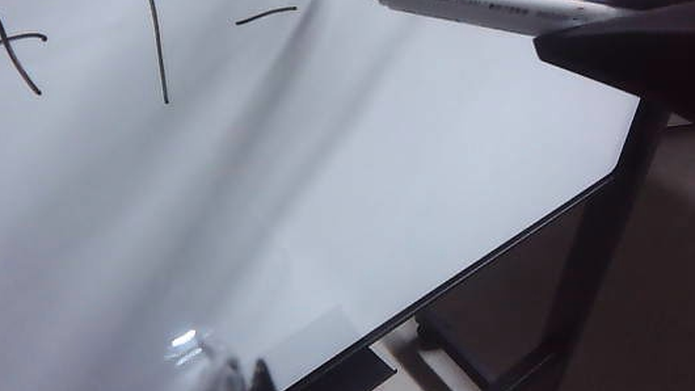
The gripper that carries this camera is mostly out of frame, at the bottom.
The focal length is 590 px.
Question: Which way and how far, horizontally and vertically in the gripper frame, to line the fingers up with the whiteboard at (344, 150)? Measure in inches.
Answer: 1.2 inches right; 3.4 inches down

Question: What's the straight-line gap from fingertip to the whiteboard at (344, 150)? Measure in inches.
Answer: About 9.7 inches

